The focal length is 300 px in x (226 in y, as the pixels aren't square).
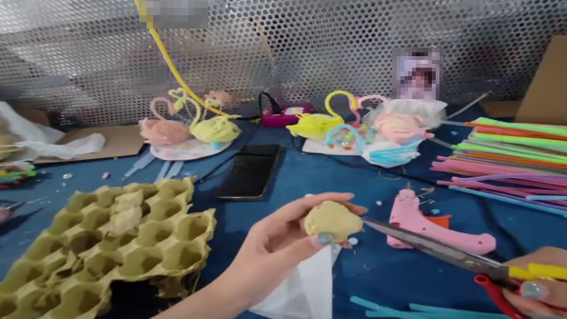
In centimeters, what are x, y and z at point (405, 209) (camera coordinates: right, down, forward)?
(15.2, 8.3, 35.0)

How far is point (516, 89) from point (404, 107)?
0.226m

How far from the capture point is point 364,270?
30.7 centimetres

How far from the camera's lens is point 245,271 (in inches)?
9.28

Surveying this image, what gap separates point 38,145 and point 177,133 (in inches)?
11.74

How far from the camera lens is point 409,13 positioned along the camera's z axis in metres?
0.471

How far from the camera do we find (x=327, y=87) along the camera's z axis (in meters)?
0.602

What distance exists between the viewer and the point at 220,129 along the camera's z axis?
0.566m

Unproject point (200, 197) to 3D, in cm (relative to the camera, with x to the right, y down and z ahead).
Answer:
(-12.7, 8.1, 48.5)

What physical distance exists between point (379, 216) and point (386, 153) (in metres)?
0.119

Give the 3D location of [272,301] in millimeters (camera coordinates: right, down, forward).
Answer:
(-10, 195, 300)

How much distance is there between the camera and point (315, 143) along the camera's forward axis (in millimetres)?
522

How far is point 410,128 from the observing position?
458 millimetres

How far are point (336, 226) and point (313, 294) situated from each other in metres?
0.122

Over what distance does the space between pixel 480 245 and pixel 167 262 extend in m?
0.339

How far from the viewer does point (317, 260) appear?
0.323m

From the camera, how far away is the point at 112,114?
75.0cm
